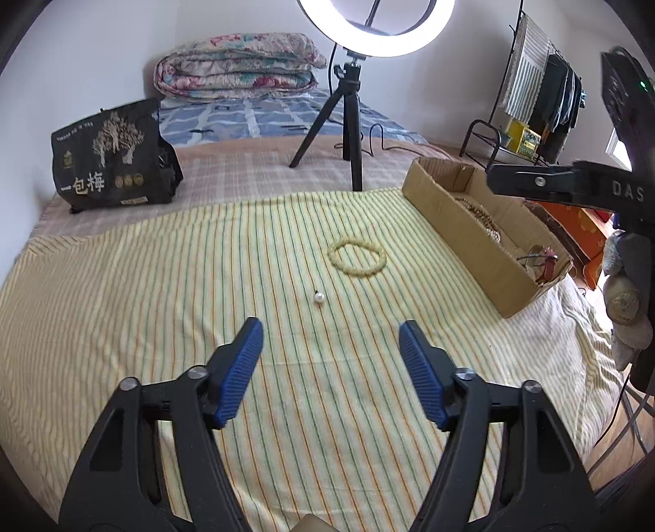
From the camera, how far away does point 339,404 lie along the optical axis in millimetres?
159

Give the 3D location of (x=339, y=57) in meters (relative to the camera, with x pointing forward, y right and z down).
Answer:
(1.232, 0.073, -1.276)

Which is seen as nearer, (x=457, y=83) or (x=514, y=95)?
(x=514, y=95)

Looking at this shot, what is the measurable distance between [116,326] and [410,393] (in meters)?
0.257

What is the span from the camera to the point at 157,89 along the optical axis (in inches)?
26.79

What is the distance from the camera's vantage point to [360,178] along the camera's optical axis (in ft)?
1.209

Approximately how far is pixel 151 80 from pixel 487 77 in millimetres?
2398

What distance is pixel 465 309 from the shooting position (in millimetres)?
236

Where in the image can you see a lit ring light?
(377,29)

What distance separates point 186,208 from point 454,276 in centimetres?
34.3

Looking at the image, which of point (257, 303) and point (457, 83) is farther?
point (457, 83)

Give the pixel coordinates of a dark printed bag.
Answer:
(110, 155)

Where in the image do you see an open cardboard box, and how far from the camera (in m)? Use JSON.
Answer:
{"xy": [462, 242], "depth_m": 0.277}

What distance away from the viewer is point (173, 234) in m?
0.247

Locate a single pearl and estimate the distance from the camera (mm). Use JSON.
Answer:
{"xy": [318, 297], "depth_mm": 218}

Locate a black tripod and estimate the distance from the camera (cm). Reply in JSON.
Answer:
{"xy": [348, 119], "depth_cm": 32.9}

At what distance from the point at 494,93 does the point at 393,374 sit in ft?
8.406

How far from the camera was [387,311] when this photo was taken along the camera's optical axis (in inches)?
8.75

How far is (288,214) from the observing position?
0.302 metres

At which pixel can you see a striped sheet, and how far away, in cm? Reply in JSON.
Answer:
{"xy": [163, 286], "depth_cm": 20.1}

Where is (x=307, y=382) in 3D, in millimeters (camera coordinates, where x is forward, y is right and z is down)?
(168, -15, 91)

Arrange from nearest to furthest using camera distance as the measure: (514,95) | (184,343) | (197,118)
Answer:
1. (184,343)
2. (197,118)
3. (514,95)

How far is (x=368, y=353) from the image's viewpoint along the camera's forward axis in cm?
19.1
